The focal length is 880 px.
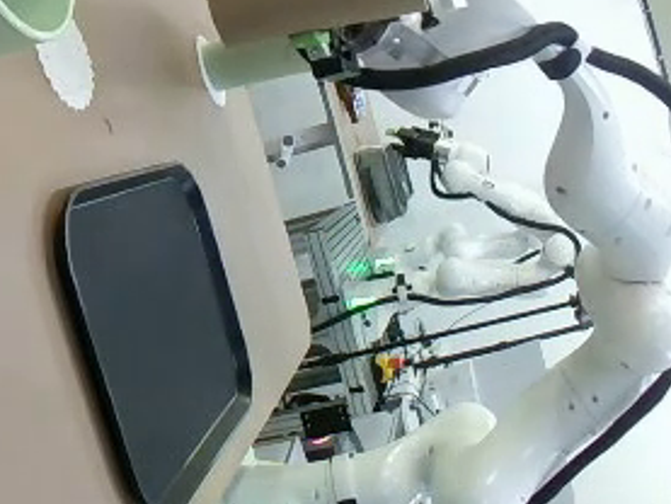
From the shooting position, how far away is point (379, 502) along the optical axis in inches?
43.51

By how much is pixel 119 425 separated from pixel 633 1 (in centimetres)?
364.0

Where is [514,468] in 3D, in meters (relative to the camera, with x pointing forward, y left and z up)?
(1.025, -0.220, -0.257)

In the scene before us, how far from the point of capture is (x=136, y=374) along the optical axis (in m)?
0.69

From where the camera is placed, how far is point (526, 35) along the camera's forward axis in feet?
2.52

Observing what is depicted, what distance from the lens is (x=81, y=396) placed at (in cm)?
59.2

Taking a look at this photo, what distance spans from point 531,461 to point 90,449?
60.4cm

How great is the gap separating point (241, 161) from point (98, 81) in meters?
0.51

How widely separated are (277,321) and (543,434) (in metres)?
0.43

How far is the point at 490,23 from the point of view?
0.78 metres

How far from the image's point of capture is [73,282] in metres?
0.61

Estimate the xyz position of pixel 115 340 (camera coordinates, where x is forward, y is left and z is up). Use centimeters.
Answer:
(67.4, 17.3, -7.0)

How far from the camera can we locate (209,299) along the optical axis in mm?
951

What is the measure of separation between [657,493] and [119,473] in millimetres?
3974

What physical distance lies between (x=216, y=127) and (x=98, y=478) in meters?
0.72

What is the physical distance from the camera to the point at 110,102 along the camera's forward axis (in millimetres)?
825

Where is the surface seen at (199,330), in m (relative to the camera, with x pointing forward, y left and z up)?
(0.885, 0.137, -0.080)

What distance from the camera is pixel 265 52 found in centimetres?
109.2
